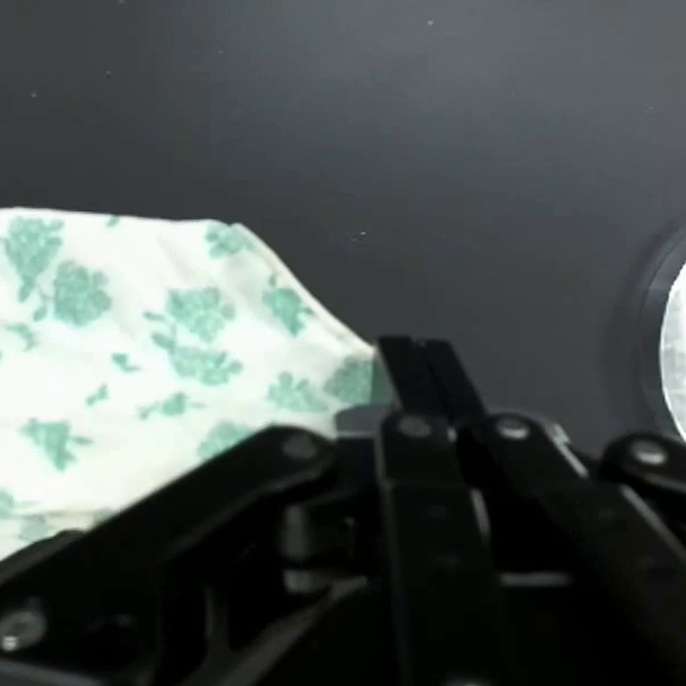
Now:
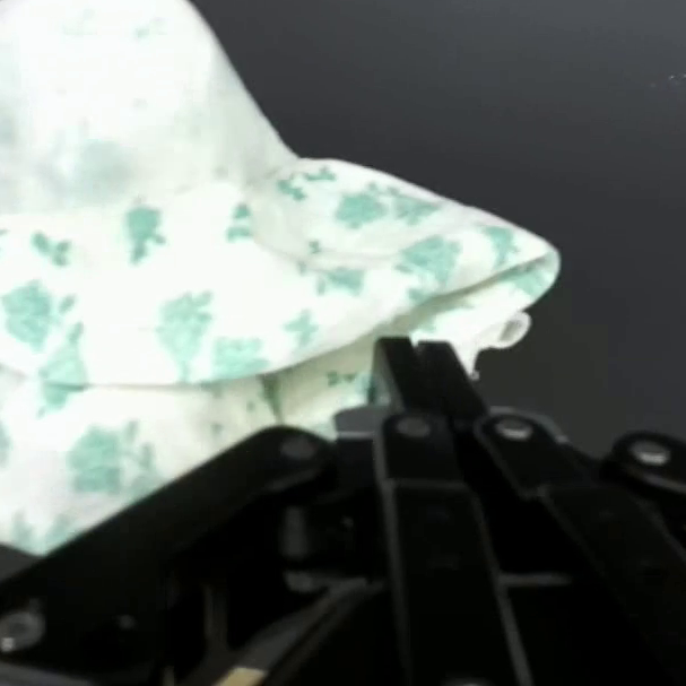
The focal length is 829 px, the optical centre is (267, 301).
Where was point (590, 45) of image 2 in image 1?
[271, 193]
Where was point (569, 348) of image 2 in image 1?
hidden
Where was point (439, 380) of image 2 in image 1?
on the gripper
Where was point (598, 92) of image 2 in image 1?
[276, 239]
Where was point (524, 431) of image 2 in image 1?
on the gripper
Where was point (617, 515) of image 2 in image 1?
on the gripper
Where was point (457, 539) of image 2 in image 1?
on the gripper
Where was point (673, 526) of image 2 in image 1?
on the gripper
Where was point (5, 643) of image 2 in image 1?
on the gripper
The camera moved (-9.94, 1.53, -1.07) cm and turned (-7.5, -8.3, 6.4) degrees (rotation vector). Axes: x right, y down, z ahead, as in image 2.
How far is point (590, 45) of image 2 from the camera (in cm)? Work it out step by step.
In image 1: (271, 193)
Lens distortion: small
Corrected for the turn = (271, 193) rotated by (7.5, 8.3, -6.4) degrees = (375, 72)
Parallax in x = 375 - 590 = -215 px
Pixels from centre = 375 - 267 = 108 px
Depth = (focal length * move right - pixels from centre * move ahead) / parallax = (829 * (-9.94) - 108 * (-1.07)) / (-215) = (-8240.26 - (-115.56)) / (-215) = -8124.7 / (-215) = 37.8 cm
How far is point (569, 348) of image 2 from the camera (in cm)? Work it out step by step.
In image 1: hidden, so can't triangulate
Depth by eye ≈ 40.5 cm
